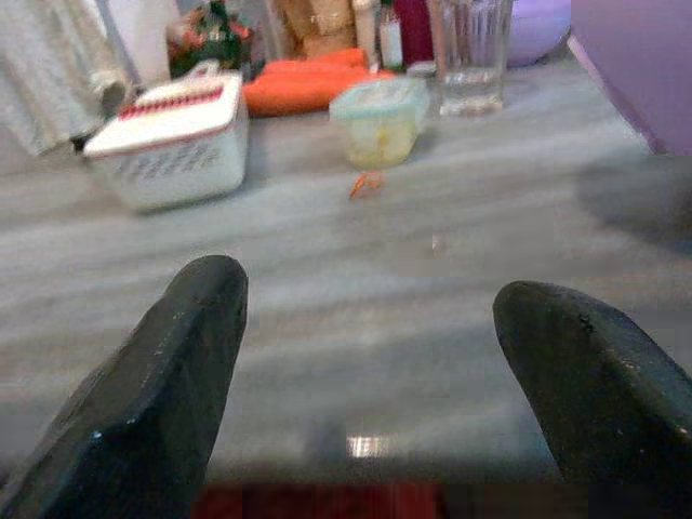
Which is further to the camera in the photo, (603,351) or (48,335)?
(48,335)

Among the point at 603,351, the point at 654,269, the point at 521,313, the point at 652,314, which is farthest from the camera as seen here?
the point at 654,269

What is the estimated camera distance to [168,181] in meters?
0.30

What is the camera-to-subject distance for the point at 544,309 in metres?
0.09

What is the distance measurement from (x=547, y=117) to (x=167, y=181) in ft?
0.99

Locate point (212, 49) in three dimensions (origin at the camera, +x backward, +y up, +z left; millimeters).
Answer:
(-549, 263, 173)

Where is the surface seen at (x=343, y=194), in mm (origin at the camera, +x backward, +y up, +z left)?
(-298, 44, 4)

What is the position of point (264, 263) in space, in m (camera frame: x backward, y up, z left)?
(-0.239, -0.003, 0.046)

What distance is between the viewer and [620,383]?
64mm

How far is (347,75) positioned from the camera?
0.50 metres

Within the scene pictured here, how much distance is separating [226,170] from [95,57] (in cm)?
58.1

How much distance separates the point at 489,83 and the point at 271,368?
33.4 centimetres

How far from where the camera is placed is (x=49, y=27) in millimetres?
684

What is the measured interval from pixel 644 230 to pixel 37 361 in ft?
0.95

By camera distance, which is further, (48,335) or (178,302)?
(48,335)

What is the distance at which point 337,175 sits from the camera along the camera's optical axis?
32.7 cm

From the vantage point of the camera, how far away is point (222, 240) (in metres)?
0.27

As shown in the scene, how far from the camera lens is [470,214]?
247 millimetres

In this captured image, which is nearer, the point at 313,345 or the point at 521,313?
the point at 521,313

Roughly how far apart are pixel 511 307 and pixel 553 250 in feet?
0.40

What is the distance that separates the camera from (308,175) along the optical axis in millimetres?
336

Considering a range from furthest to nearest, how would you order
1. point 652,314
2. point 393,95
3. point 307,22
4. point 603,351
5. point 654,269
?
point 307,22, point 393,95, point 654,269, point 652,314, point 603,351

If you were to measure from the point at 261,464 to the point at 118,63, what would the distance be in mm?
796
